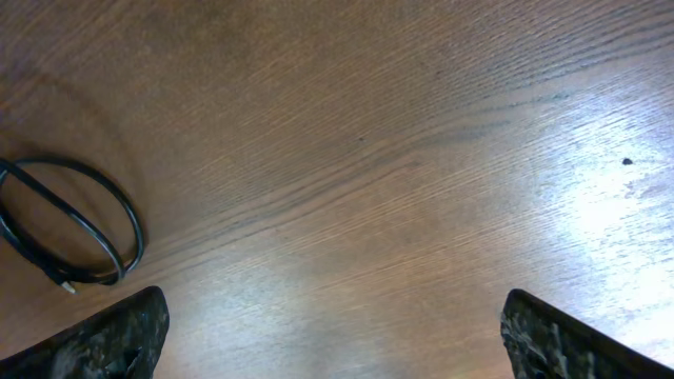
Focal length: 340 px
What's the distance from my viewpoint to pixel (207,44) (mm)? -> roughly 216 mm
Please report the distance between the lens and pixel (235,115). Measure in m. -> roughly 0.236 m
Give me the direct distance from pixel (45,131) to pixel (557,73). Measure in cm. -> roughly 35.9 cm
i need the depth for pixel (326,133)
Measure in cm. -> roughly 23.4 cm
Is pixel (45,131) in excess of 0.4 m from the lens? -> no
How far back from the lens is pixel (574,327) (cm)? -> roughly 7.1 cm
